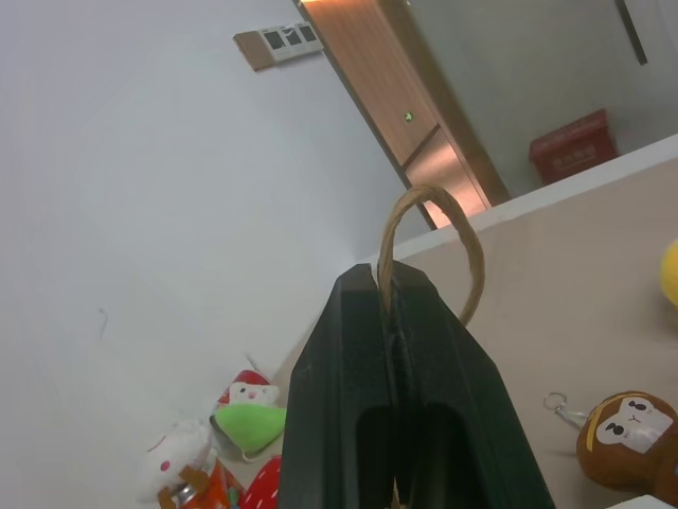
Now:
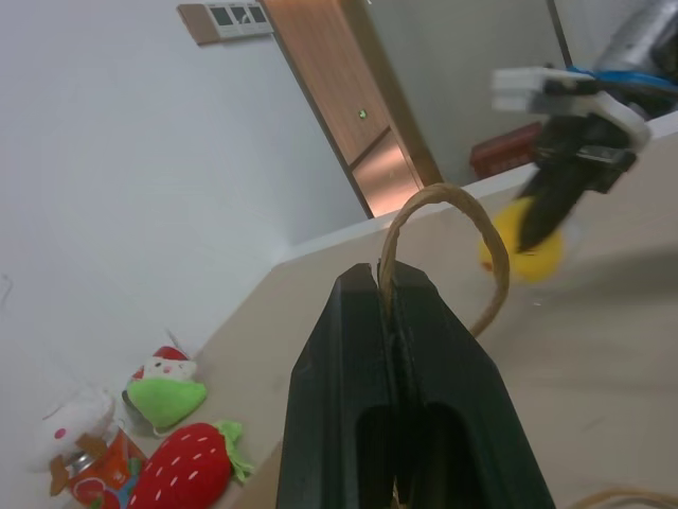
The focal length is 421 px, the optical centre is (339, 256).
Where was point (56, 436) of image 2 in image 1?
[162, 468]
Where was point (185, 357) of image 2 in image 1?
[267, 381]
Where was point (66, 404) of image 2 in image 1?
[167, 436]
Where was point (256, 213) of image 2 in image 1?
[320, 230]
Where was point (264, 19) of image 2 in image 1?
[314, 37]
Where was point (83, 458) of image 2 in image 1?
[186, 490]
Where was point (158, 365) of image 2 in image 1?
[243, 390]
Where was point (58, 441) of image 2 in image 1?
[164, 473]
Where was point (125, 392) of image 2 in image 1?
[213, 417]
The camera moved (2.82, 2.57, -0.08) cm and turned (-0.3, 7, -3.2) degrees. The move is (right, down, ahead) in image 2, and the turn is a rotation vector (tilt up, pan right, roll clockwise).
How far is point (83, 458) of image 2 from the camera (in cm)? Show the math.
Same point in image 1: (186, 490)
Lens distortion: small
With the camera's turn undone = (186, 490) rotated by (0.3, -7, 3.2) degrees = (112, 489)
Shift in y = 489 - 458 = 31 px
Pixels from centre = 489 - 256 = 233 px
Depth = (focal length * move down - pixels from centre * move ahead) / shift = (421 * 2.57 - 233 * (-0.08)) / 31 = (1081.97 - (-18.64)) / 31 = 1100.61 / 31 = 35.5 cm
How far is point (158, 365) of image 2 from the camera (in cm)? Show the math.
Same point in image 1: (243, 390)
Lens distortion: small
With the camera's turn undone = (243, 390) rotated by (0.3, -7, 3.2) degrees = (180, 385)
Shift in x = 180 - 158 = 22 px
Pixels from centre = 180 - 339 = -159 px
Depth = (focal length * move right - pixels from centre * move ahead) / shift = (421 * 2.82 - (-159) * (-0.08)) / 22 = (1187.22 - 12.72) / 22 = 1174.5 / 22 = 53.4 cm
